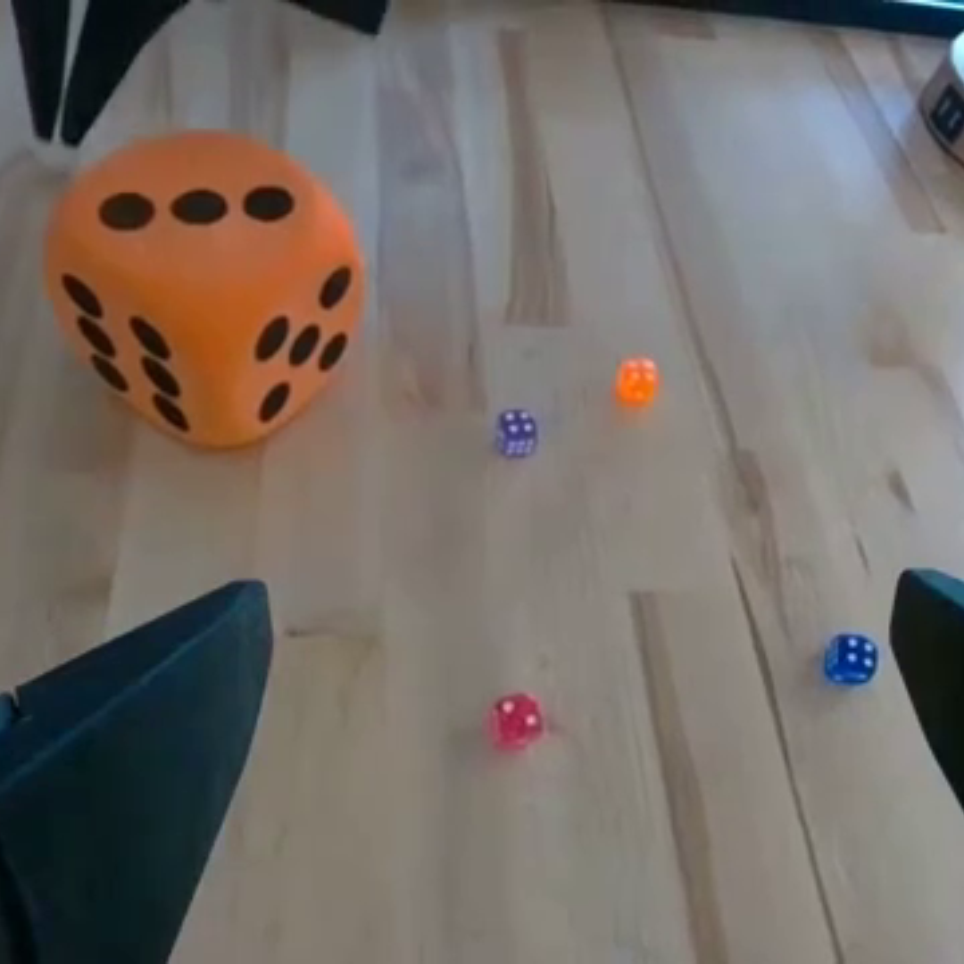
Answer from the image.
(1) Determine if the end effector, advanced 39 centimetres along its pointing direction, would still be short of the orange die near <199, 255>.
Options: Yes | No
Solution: No
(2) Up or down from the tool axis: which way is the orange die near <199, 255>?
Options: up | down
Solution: up
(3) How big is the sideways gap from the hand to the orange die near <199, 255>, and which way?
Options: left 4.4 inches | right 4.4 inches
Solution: left 4.4 inches
